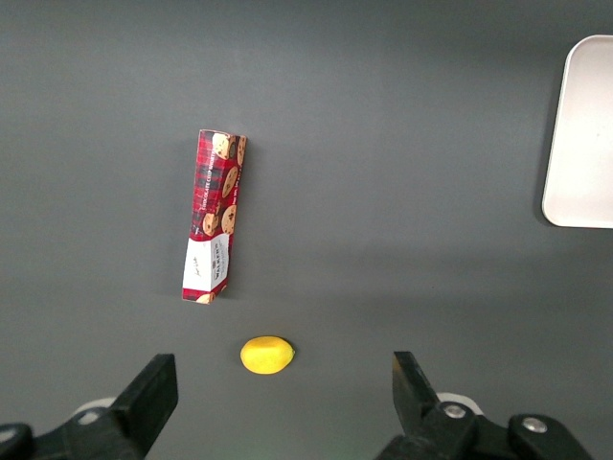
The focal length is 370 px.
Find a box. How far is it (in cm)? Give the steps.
Pixel: (220, 157)
Edges: (200, 301), (223, 132)
Apparent size = √((223 − 200)² + (301 − 132)²) = 171 px
True size ≈ 22.5 cm
Distance from the camera = focal length × true size ÷ apparent size = 370 × 22.5 ÷ 171 = 48.7 cm
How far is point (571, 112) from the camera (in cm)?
53.6
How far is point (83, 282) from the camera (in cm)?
57.7
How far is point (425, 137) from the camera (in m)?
0.542
